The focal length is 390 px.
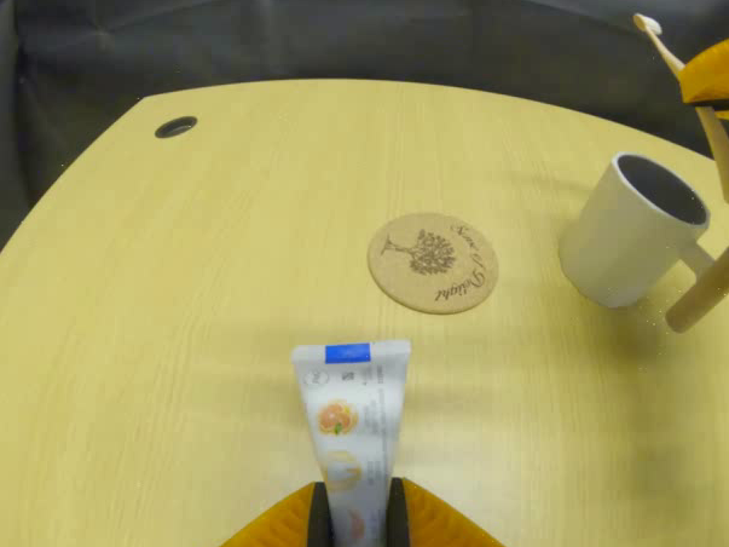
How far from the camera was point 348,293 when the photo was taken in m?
0.310

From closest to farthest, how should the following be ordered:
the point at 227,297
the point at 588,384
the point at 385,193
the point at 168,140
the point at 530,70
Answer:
1. the point at 588,384
2. the point at 227,297
3. the point at 385,193
4. the point at 168,140
5. the point at 530,70

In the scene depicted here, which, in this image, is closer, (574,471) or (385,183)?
(574,471)

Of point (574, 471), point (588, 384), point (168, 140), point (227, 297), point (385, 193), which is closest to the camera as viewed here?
point (574, 471)

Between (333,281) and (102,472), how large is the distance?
0.255 meters

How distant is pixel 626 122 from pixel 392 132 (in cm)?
55.8

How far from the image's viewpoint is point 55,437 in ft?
0.696

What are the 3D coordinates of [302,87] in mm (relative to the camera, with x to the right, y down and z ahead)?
(-103, -380, 614)

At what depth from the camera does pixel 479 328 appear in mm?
289

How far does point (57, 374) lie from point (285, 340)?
0.718 ft

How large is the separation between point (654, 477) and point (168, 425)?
14.73 inches

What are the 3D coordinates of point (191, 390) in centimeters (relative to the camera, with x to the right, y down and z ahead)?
(-12.6, 9.3, 24.8)

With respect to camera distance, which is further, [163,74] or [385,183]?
[163,74]

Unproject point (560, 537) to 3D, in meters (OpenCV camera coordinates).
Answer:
(0.136, 0.191, 0.174)

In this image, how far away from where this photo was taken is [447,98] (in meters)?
0.585

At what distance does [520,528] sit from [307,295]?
0.833ft

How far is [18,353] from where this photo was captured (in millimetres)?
267

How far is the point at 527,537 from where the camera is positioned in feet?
0.581

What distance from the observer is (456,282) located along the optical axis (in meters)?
0.317

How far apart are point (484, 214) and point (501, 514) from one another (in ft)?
1.014

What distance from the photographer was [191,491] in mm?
196

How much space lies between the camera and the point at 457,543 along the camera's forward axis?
84mm

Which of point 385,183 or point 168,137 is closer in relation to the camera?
point 385,183
